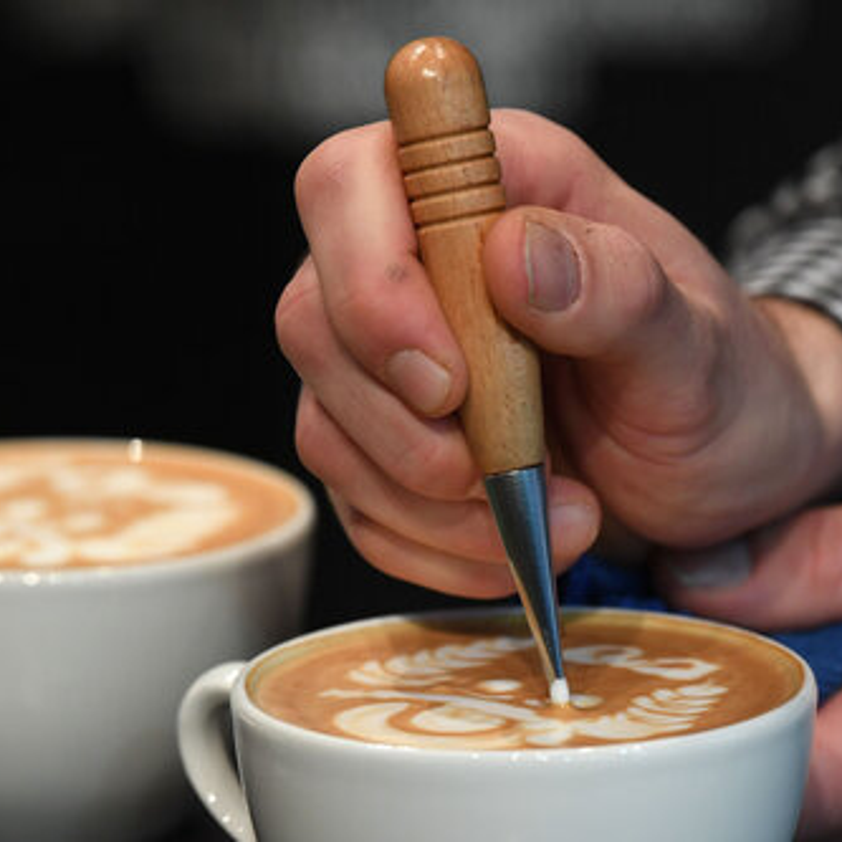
the latte art pen near x=486, y=342 len ... 5 inches.
length of the cup rim near x=519, y=757 ... 4 inches.
the latte art pen near x=486, y=342 distance to camera ... 19 inches.
the cup rim near x=519, y=757 distance to camera ... 18 inches.
